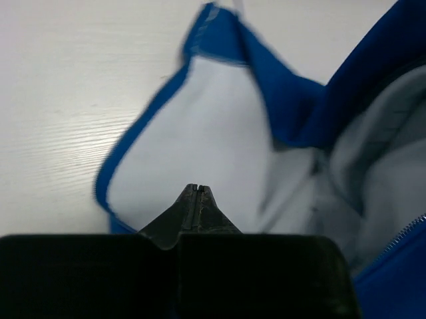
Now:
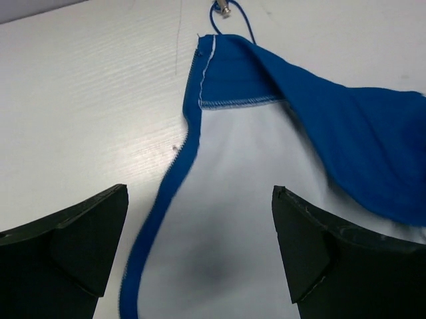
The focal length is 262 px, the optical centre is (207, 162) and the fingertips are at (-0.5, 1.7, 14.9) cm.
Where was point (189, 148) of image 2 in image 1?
[178, 79]
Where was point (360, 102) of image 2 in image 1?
[298, 86]
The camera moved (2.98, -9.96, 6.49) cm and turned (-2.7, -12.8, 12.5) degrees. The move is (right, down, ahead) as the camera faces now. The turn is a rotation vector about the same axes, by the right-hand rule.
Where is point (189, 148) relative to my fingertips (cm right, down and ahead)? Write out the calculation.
Same point in image 1: (178, 79)
Lens distortion: small
Corrected for the turn = (178, 79) rotated by (2.7, 12.8, -12.5) degrees = (217, 68)
Parallax in y = 68 - 148 = -80 px
Pixels from centre = 68 - 162 = -94 px
Depth = (focal length × move down - pixels from centre × move ahead) / parallax = (262 × (-9.96) - (-94) × 6.49) / (-80) = (-2609.52 - (-610.06)) / (-80) = -1999.46 / (-80) = 25.0 cm
Right of the camera = (x - centre x) × depth / focal length = (189 - 207) × 25.0 / 262 = -1.7 cm
Down from the camera = (y - centre y) × depth / focal length = (148 - 162) × 25.0 / 262 = -1.3 cm
From the fingertips = (right, down, depth) - fingertips = (-1.7, -1.3, 25.0) - (-0.5, 1.7, 14.9) = (-1.2, -3.0, 10.1) cm
If I closed now, would that point be between the fingertips? no
